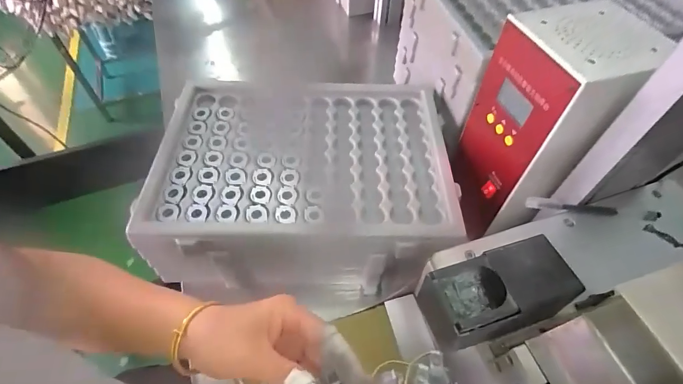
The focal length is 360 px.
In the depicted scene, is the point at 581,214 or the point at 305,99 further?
the point at 305,99

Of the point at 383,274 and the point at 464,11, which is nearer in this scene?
the point at 383,274

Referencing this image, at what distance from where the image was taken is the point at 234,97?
574 mm

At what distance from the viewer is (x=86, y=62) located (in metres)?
2.102

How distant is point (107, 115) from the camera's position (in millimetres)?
1974

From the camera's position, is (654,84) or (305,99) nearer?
(654,84)

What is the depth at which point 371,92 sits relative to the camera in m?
0.582

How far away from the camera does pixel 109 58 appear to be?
7.364ft

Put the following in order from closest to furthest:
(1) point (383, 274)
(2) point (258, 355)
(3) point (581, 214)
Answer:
(2) point (258, 355) < (3) point (581, 214) < (1) point (383, 274)

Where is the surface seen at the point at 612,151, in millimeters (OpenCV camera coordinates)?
(263, -39, 350)

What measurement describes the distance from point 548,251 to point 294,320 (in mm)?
212

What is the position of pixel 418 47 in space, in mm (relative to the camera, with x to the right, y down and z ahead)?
(146, -272, 681)

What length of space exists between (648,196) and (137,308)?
1.791ft

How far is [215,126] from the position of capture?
20.91 inches

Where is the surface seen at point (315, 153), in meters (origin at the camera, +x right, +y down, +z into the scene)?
(-0.037, -0.054, 0.505)

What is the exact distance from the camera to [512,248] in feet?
0.990

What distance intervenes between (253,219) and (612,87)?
388 mm

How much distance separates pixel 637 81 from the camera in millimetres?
318

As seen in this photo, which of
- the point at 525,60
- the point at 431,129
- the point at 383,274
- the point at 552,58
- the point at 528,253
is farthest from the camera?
the point at 431,129

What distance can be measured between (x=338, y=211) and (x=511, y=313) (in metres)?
0.229

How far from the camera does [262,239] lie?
1.393ft

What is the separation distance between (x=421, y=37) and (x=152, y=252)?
1.866 feet

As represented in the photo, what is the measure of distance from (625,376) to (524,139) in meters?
0.245
